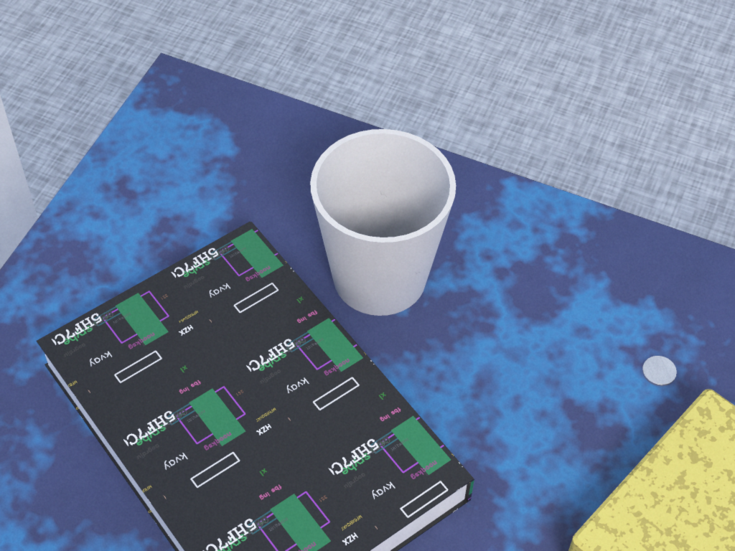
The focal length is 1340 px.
depth separation the book at (252, 411) to the spot at pixel (599, 46): 1080 mm
real distance the cup at (382, 204) to the book at (252, 411): 143 mm
estimated depth of the cup at (382, 204): 737 mm
the coin at (659, 371) camera range: 713 mm
depth to the spot at pixel (456, 314): 734 mm
depth reading for the spot at pixel (681, 462): 642 mm
distant one of the spot at pixel (554, 397), the spot at pixel (445, 24): the spot at pixel (445, 24)
camera range to the spot at pixel (318, 534): 632 mm
